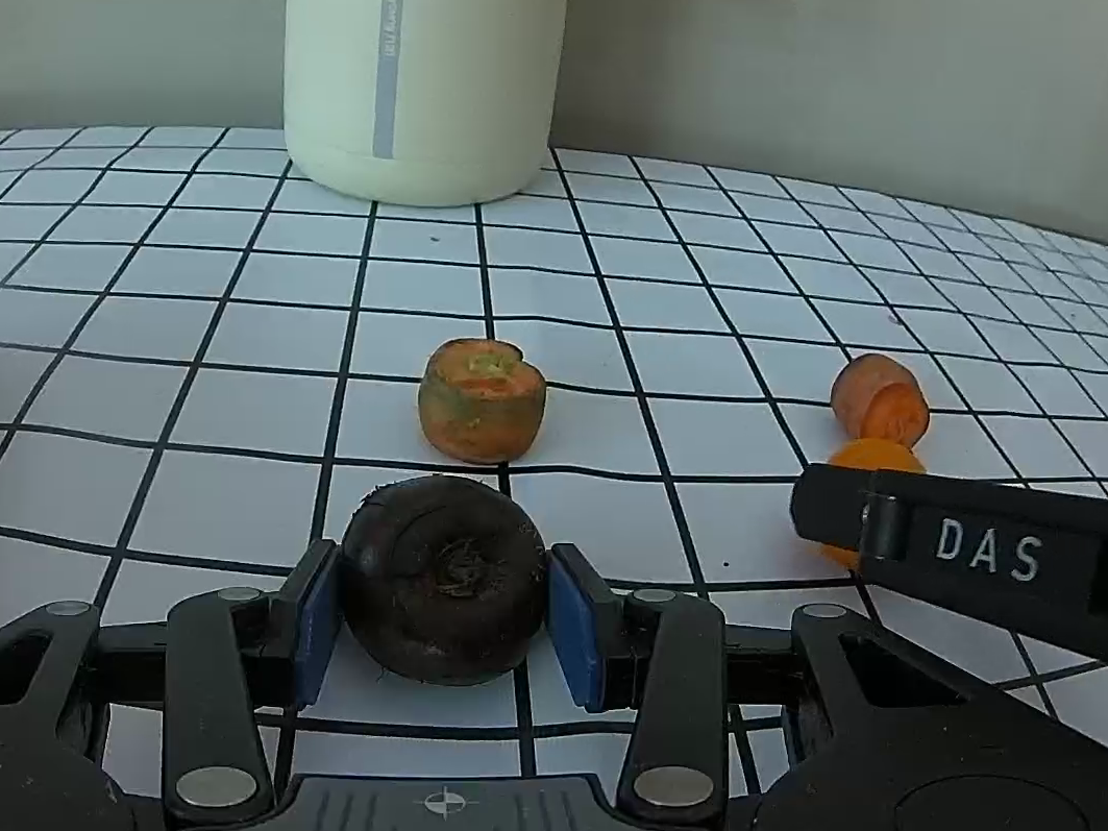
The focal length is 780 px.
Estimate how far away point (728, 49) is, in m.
0.429
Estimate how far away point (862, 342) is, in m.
0.286
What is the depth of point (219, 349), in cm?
24.3
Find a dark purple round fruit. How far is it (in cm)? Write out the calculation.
Location: (443, 559)
Edges: (442, 475), (442, 683)
Apparent size = 683 - 475 = 208 px
Actual size ~ 3.8 cm
Depth = focal length * actual size / apparent size = 780 * 3.8 / 208 = 14.2 cm
